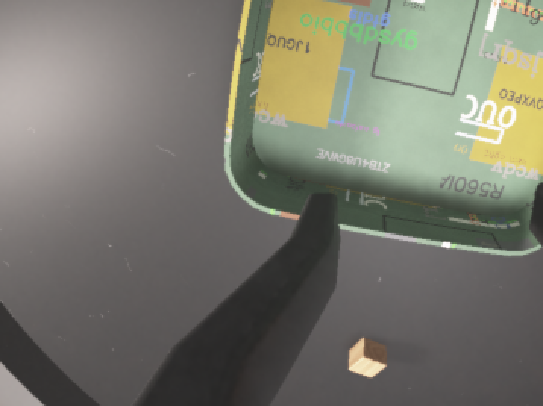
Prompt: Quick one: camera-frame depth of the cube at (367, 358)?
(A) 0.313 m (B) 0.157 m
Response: A

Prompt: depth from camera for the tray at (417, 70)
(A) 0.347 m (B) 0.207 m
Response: B

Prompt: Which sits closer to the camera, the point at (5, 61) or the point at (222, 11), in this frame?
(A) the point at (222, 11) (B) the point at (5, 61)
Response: A

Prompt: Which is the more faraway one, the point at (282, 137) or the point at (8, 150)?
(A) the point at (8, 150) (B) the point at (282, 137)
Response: A

